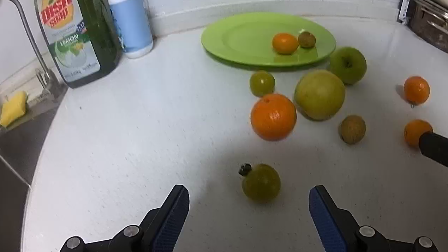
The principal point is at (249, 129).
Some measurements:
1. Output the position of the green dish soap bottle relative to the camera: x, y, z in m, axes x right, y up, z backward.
(-0.254, 0.125, -0.245)
